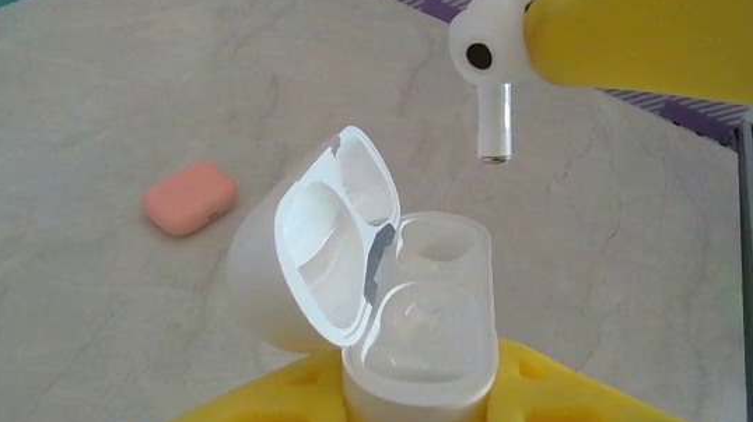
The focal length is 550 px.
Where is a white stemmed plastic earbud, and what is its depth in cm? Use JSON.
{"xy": [489, 49], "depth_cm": 8.3}
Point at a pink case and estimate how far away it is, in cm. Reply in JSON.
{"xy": [199, 193], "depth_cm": 37.7}
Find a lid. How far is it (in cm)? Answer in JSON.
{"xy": [308, 249], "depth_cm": 7.8}
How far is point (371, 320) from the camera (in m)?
0.078
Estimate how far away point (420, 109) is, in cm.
53.9
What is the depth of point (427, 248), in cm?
9.8
